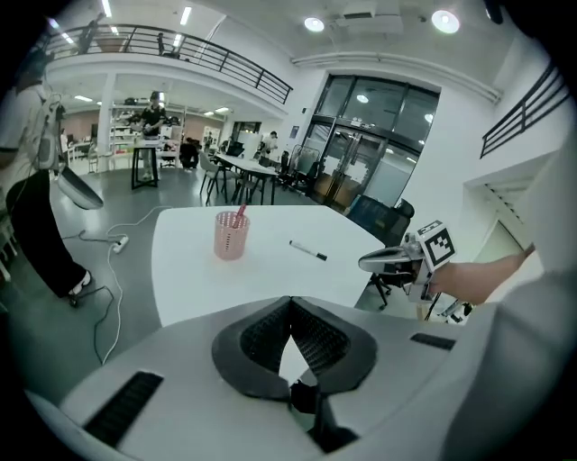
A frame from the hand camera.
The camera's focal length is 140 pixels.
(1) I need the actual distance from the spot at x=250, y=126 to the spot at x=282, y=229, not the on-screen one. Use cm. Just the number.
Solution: 647.3
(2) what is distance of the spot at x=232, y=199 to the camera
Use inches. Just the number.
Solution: 92.9
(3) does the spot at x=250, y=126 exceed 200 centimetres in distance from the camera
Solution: yes
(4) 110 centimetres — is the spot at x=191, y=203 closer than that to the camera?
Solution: no
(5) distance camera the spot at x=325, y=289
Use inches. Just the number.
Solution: 14.2
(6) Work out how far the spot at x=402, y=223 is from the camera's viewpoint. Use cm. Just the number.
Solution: 138.7
